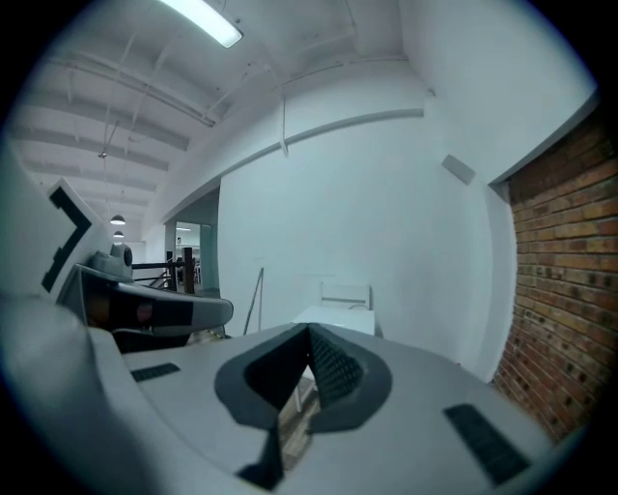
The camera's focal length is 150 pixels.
Query: camera distance: point (325, 301) less than point (228, 193)?
A) Yes
B) No
Result: A
Query: What distance separates point (325, 301) from point (343, 316)?
A) 38 centimetres
B) 23 centimetres
C) 14 centimetres
D) 63 centimetres
Result: B
Query: Which has more distance from the camera: point (363, 348) or point (188, 274)?
A) point (363, 348)
B) point (188, 274)
Result: B
Query: Estimate the distance between the camera and point (343, 316).
A) 48 centimetres
B) 82 centimetres
Result: B
Query: What is the range offset of point (217, 171) behind point (441, 217)?
A) 93 centimetres
B) 233 centimetres
C) 147 centimetres
D) 59 centimetres
Result: A
